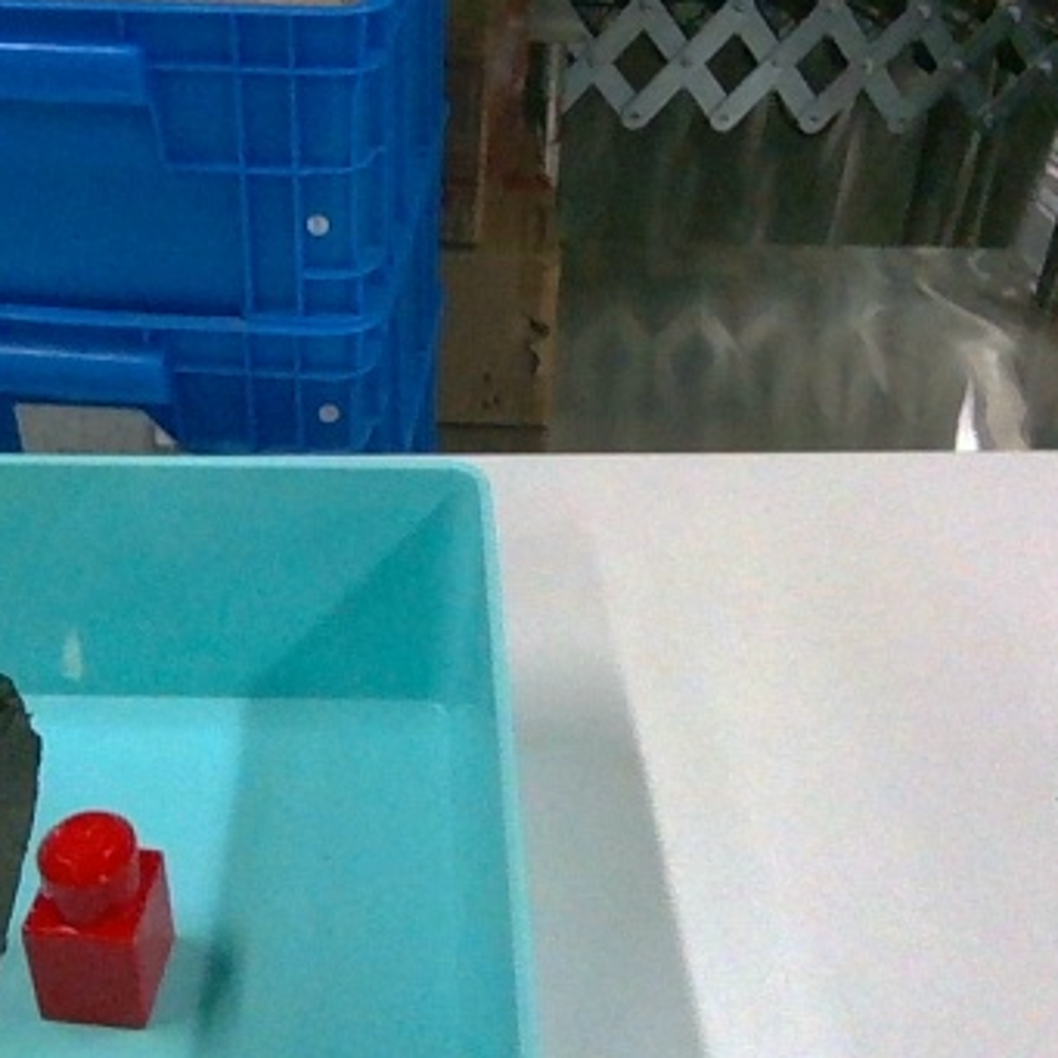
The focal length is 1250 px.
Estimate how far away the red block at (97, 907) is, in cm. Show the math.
True size: about 5.9 cm
Opposite edges: (97, 814), (97, 1022)
Size in pixels = 1022 - 814 = 208 px
Distance from the camera = focal length * true size / size in pixels = 1250 * 5.9 / 208 = 35.5 cm
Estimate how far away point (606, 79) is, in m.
1.49
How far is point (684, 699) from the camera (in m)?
0.47
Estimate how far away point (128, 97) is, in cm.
57.6
